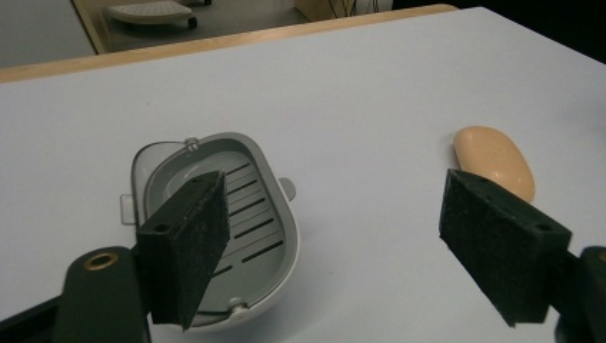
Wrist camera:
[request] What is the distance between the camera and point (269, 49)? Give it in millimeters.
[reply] The z-distance from the camera to point (269, 49) is 412 mm.
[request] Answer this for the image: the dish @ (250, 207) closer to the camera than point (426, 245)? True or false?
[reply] True
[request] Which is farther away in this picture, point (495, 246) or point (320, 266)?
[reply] Of point (495, 246) and point (320, 266), the more distant from the viewpoint is point (320, 266).
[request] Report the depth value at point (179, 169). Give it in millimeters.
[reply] Looking through the camera, point (179, 169) is about 221 mm away.
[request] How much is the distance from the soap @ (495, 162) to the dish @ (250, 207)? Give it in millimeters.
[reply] The distance separating the soap @ (495, 162) and the dish @ (250, 207) is roughly 205 mm.
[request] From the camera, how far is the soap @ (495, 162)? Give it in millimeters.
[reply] In camera coordinates, the soap @ (495, 162) has a depth of 257 mm.
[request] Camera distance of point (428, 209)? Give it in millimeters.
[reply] The distance between the lens and point (428, 209) is 252 mm.
